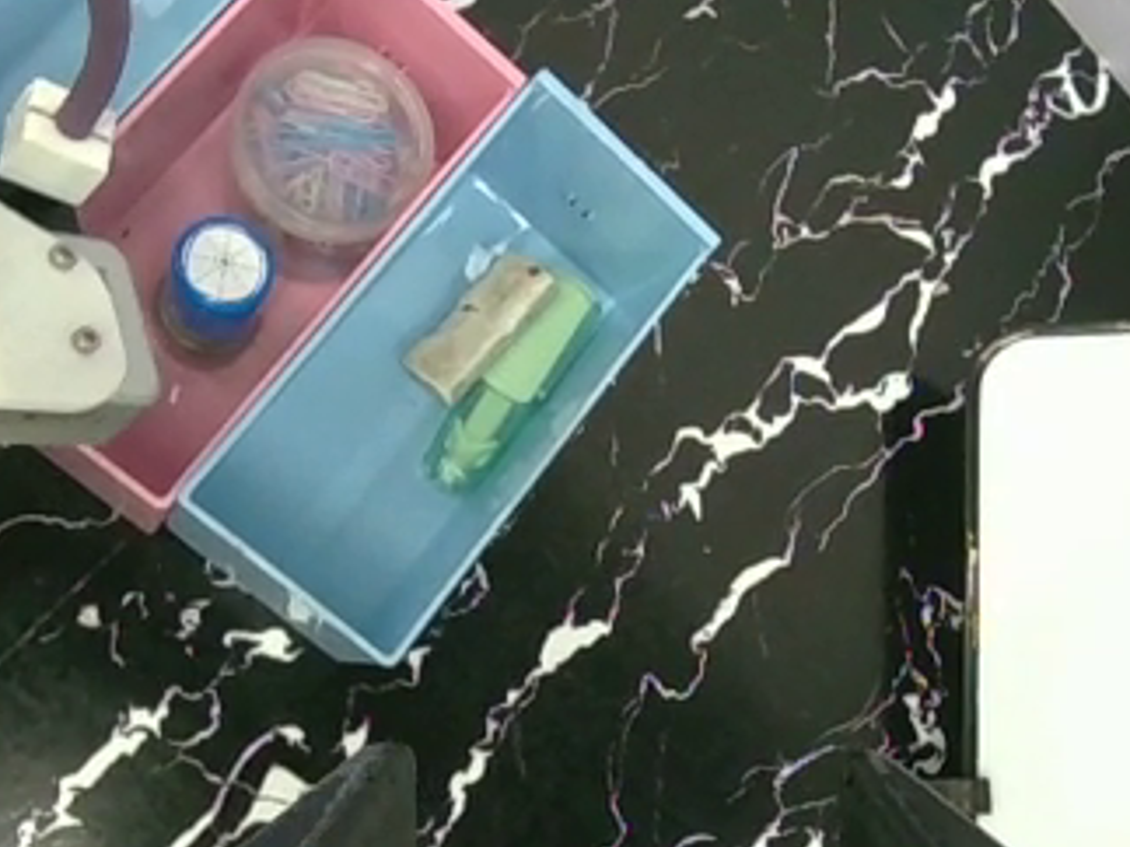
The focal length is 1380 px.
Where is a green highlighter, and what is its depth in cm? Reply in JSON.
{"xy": [523, 379], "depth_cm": 45.7}
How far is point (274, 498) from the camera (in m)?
0.438
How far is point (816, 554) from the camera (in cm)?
51.1
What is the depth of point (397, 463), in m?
0.453
